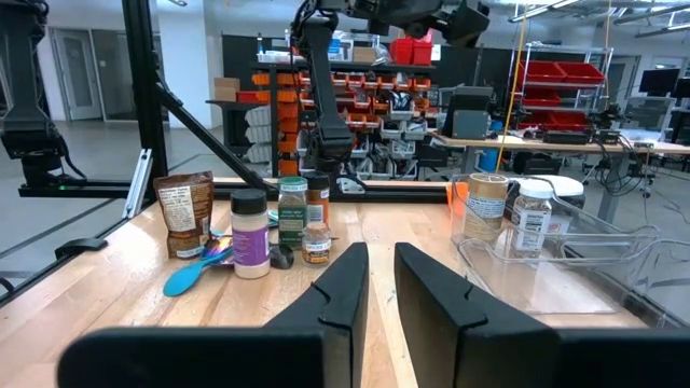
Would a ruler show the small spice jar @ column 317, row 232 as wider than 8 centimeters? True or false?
False.
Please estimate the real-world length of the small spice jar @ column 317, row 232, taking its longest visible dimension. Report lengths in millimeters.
57 millimeters.
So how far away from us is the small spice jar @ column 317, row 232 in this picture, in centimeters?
47.3 centimeters.
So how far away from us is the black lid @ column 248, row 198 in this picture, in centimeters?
42.0 centimeters.
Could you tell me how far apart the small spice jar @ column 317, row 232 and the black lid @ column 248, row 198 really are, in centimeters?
10.5 centimeters.
